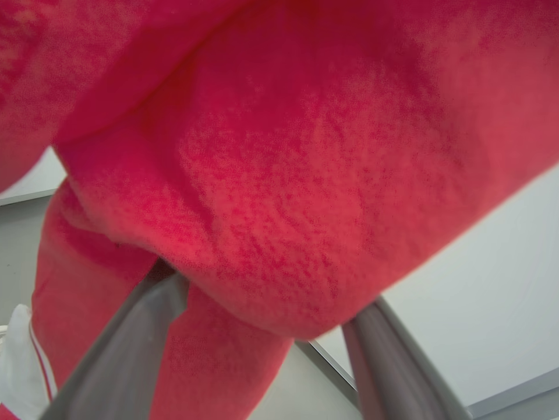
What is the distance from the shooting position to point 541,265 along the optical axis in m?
0.463

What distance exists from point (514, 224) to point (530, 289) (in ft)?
0.359

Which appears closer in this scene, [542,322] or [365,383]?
[365,383]

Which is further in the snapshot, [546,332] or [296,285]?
[546,332]

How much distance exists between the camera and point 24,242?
54.8 cm

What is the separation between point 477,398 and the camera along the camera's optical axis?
1.828ft

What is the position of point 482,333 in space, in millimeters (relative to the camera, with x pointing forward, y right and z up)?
(526, 349, -213)

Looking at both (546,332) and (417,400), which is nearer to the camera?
(417,400)

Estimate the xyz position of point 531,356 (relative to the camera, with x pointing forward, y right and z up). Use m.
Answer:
(0.500, 0.416, -0.242)

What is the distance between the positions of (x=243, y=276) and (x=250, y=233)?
0.012 meters

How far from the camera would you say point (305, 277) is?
75mm

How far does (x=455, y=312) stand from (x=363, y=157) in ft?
1.898

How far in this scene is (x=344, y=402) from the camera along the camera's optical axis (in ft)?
2.353

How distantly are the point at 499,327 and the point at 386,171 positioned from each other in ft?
1.942

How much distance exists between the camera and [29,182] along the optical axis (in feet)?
1.738

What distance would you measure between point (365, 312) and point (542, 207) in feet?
1.688

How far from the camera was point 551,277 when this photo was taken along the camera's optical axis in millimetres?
462

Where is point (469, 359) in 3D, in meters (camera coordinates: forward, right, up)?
(0.546, 0.341, -0.270)

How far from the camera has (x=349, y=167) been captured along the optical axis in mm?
75

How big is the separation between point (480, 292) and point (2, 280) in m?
0.867

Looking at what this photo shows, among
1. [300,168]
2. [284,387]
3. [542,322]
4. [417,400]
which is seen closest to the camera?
[417,400]

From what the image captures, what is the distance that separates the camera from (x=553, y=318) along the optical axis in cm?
47.4

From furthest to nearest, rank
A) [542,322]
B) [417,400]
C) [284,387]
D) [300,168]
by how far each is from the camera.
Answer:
[284,387] > [542,322] > [300,168] > [417,400]
